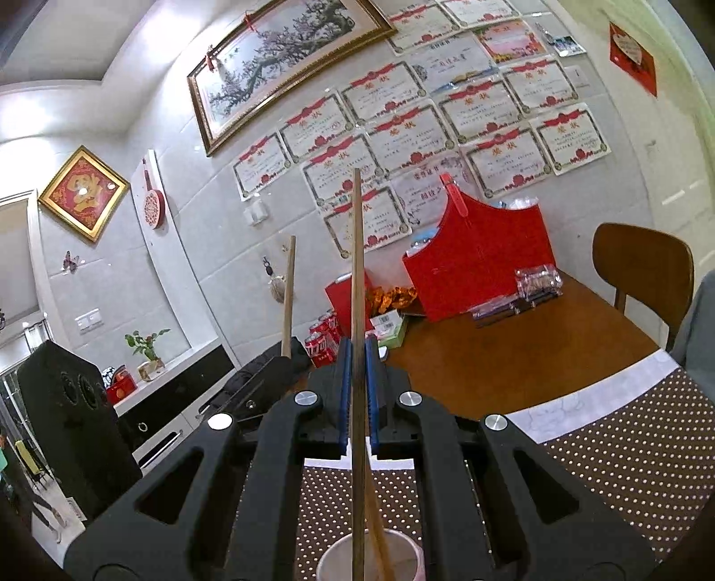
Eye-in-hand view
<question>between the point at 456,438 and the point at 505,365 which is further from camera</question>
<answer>That's the point at 505,365.</answer>
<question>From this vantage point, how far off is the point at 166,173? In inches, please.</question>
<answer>47.3in, roughly.</answer>
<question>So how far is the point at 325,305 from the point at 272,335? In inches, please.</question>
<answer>Somewhere around 13.2in.</answer>
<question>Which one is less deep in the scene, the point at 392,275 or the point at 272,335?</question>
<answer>The point at 392,275 is closer.</answer>
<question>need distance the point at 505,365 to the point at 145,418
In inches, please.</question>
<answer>Looks like 50.7in.</answer>
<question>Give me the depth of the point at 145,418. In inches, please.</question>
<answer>Maybe 30.7in.</answer>
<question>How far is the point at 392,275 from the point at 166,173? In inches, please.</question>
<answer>53.1in or so.</answer>
